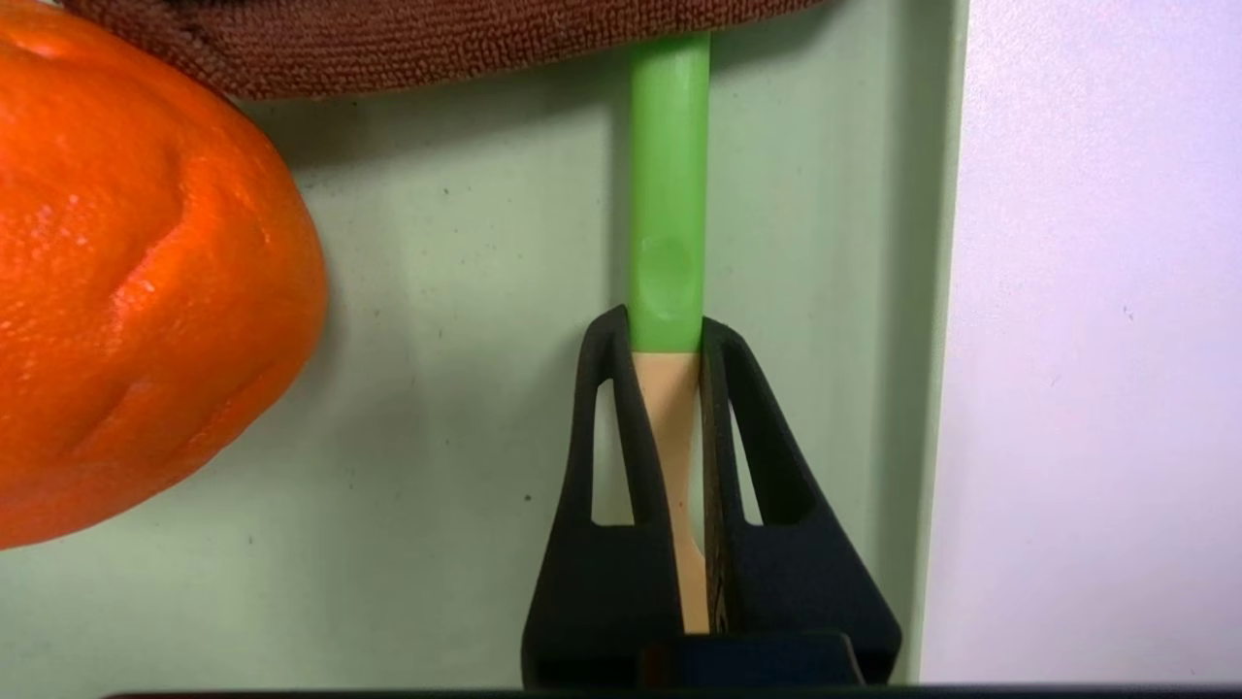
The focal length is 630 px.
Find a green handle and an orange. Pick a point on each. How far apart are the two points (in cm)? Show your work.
Green handle: at (670, 61), depth ≈ 10.3 cm
Orange: at (166, 287), depth ≈ 7.4 cm
Offset across the image ≈ 7.5 cm
Depth offset = 10.3 - 7.4 = 2.9 cm
Straight-line distance = √(offset across the image² + depth offset²) = √(7.5² + 2.9²) = 8.0 cm
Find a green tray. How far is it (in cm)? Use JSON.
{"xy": [330, 566], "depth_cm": 14.8}
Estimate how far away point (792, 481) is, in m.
0.09
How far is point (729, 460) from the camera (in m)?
0.09
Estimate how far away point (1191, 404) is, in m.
0.14
